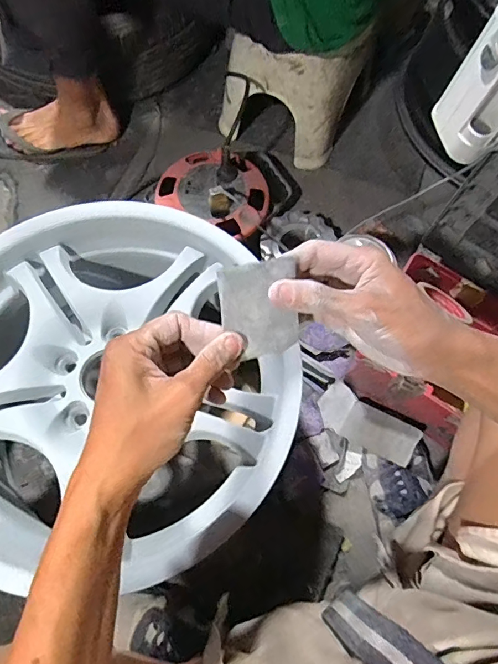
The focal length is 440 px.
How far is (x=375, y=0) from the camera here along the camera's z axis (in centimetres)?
62.9

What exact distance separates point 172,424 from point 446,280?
53.7 centimetres

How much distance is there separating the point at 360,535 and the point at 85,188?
0.781m

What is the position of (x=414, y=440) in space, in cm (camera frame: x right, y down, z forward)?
(24.7, 16.1, 66.1)

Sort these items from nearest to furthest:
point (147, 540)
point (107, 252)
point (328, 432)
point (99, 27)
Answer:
point (147, 540)
point (107, 252)
point (328, 432)
point (99, 27)

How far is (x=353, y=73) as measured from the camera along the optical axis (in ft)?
2.473

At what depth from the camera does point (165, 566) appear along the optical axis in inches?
17.09

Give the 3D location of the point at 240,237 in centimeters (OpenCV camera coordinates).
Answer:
(-1.3, -15.9, 74.5)

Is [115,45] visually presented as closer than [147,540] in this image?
No

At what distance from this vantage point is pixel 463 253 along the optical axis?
0.650 meters

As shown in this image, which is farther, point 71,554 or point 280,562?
point 280,562

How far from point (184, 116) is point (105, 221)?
45.0 centimetres

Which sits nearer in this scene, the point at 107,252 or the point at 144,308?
the point at 144,308

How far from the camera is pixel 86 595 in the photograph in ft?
0.785

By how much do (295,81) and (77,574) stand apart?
75.6 cm

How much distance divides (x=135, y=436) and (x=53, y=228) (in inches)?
16.83

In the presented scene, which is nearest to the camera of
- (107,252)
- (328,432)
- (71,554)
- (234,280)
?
(71,554)

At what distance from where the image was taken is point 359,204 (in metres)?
0.845

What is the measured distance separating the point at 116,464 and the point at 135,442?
16 millimetres

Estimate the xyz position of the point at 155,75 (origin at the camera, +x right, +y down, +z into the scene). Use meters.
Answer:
(-0.183, -0.499, 0.865)

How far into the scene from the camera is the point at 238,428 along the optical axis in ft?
1.674

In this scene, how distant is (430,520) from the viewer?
1.603 ft

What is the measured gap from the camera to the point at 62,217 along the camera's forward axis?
0.585 meters
